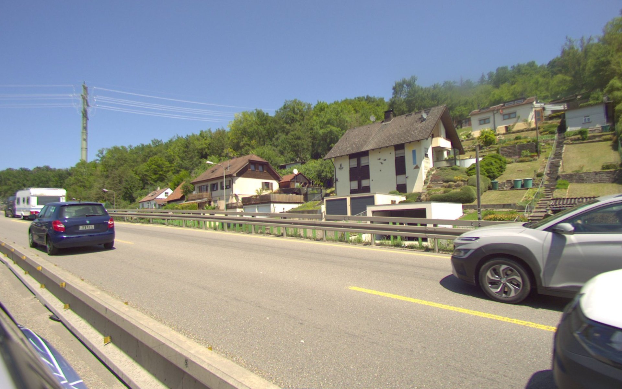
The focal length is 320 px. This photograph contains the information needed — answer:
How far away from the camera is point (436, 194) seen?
3108cm

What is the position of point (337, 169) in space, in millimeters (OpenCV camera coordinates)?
(4141, -3111, 42668)

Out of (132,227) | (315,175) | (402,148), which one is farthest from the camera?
(315,175)

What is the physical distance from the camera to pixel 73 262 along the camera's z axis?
26.1 ft

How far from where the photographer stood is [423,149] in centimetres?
3530

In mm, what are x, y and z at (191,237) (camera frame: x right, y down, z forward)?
(-4628, 1741, 13022)

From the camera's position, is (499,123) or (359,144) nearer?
(359,144)

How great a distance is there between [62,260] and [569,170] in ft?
132

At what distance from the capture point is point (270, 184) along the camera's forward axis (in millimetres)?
53284

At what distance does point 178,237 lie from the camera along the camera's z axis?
13151 millimetres

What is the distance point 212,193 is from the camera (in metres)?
52.1

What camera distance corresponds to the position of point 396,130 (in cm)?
3936

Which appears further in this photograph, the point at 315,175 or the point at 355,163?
the point at 315,175

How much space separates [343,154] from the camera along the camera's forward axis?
41.2 meters

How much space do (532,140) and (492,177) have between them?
1806cm

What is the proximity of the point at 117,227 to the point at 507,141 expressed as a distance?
53.5 metres

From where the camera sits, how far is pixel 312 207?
41.4 metres

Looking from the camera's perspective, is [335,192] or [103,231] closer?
[103,231]

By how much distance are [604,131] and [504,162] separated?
633 inches

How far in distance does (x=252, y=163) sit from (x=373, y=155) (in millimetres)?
20045

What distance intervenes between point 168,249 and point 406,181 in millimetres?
30358

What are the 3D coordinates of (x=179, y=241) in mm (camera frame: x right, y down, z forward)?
(-4695, 1729, 11955)

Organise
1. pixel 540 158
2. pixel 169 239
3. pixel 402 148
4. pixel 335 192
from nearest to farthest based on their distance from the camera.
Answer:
pixel 169 239
pixel 402 148
pixel 540 158
pixel 335 192
